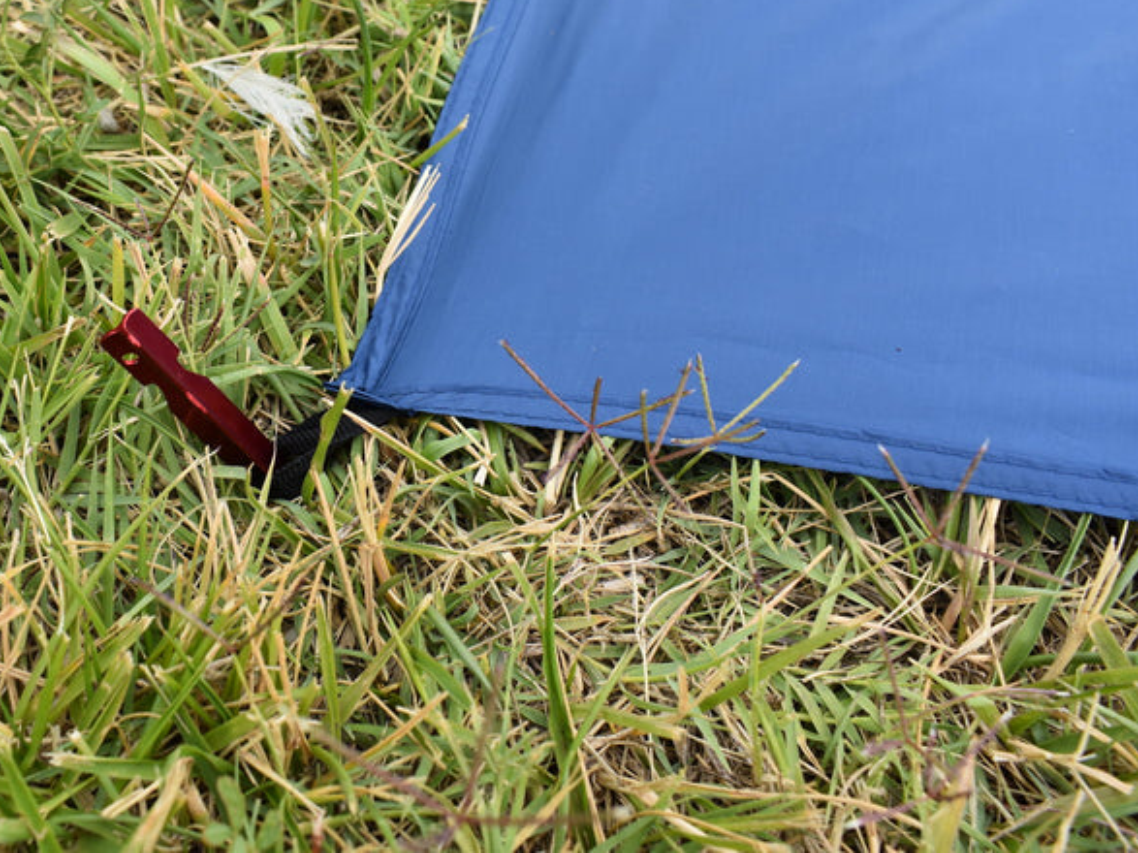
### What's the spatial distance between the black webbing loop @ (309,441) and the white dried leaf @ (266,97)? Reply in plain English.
About 6.8 inches.

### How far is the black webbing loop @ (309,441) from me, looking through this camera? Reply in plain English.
Its depth is about 19.1 inches.

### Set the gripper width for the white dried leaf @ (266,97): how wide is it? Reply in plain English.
0.7 inches wide.

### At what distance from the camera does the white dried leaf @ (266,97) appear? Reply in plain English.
Close to 22.7 inches.

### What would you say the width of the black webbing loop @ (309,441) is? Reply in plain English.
Looks like 0.7 inches.

